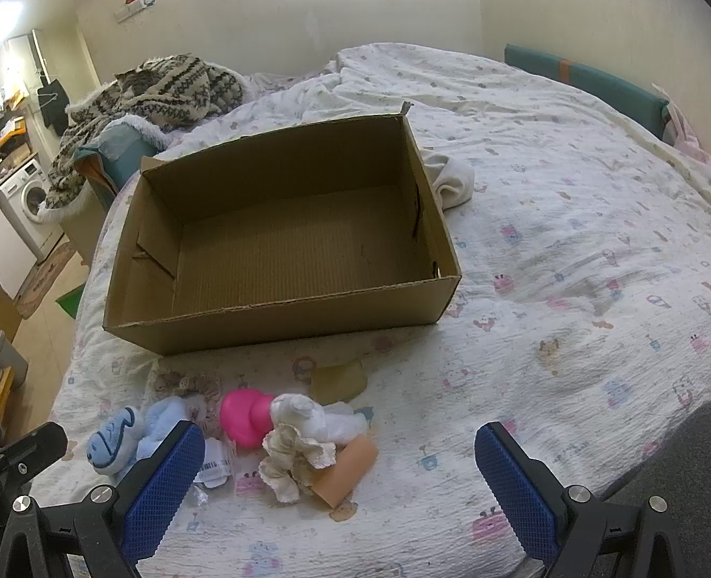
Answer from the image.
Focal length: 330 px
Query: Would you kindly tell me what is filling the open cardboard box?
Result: Nothing is filling the cardboard box, as it looks empty.
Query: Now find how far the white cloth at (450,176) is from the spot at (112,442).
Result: I get 453 millimetres.
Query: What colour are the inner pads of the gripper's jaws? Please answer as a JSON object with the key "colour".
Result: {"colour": "blue"}
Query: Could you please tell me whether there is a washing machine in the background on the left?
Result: Yes, there is.
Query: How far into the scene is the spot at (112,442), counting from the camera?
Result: It's roughly 177 millimetres from the lens.
